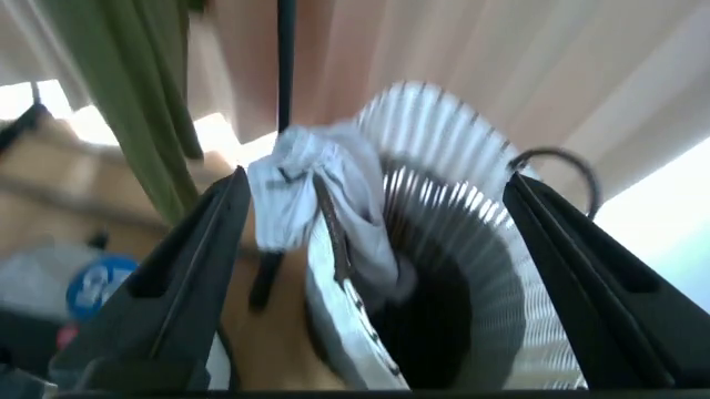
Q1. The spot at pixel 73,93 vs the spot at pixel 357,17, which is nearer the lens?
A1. The spot at pixel 357,17

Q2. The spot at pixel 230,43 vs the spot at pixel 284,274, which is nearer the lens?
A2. The spot at pixel 230,43

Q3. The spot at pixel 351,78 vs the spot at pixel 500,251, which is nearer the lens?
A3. The spot at pixel 500,251

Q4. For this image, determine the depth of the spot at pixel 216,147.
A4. 0.892 metres

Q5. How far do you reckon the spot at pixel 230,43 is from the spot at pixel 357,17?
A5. 0.260 metres

